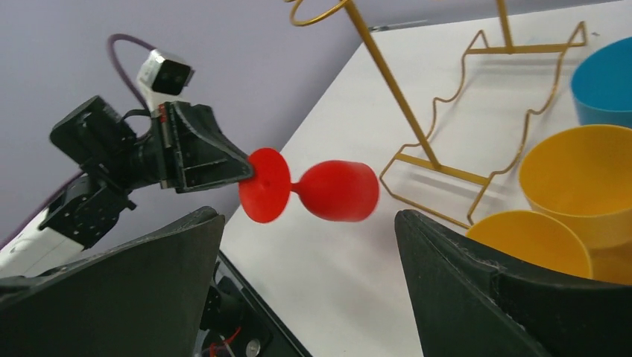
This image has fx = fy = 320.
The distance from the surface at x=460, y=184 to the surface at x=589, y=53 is 26.6 cm.
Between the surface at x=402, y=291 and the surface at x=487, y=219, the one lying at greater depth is the surface at x=402, y=291.
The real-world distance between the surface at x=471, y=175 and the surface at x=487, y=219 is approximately 18.3 cm.
